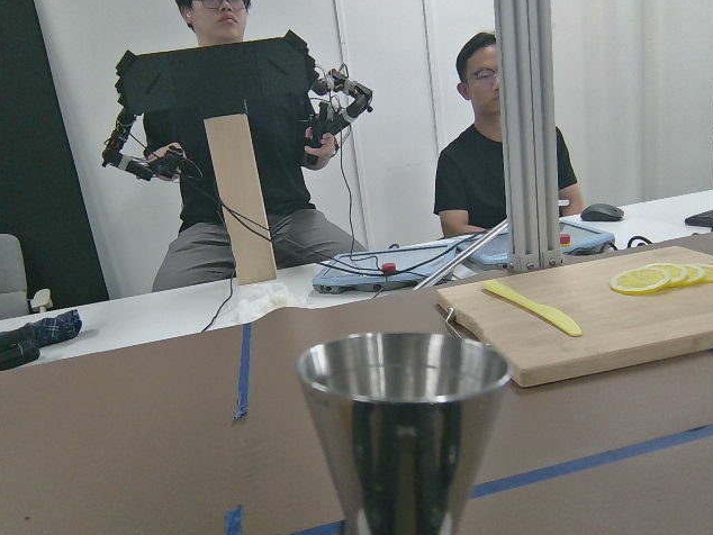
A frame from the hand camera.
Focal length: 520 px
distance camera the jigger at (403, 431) Close to 5.5 in.
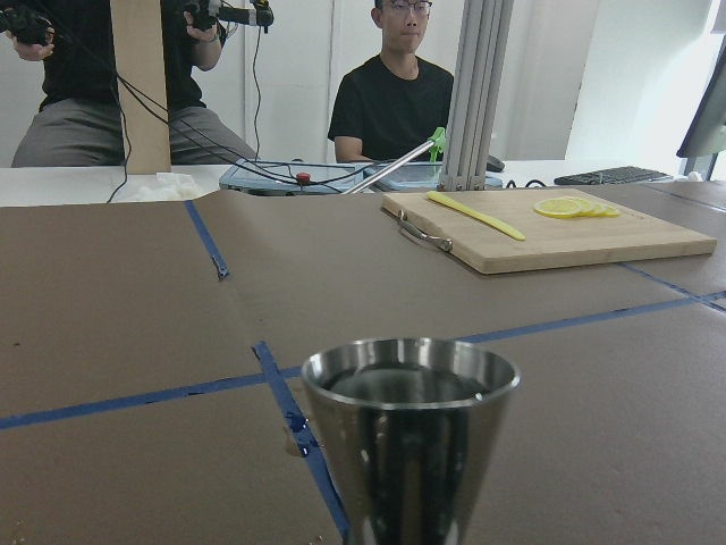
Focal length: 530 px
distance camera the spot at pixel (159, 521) Close to 8.7 in.
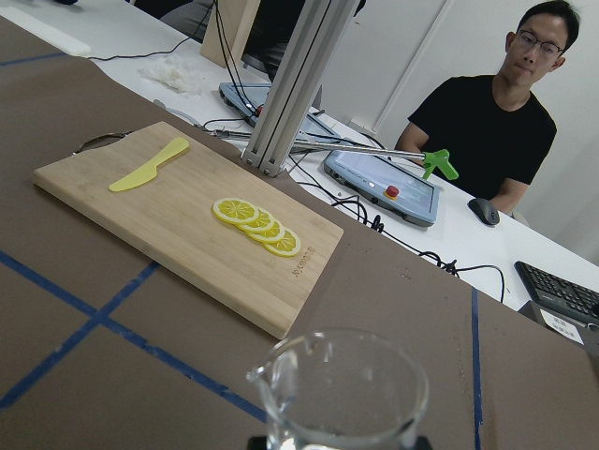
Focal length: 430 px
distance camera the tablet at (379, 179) Close to 42.1 in.
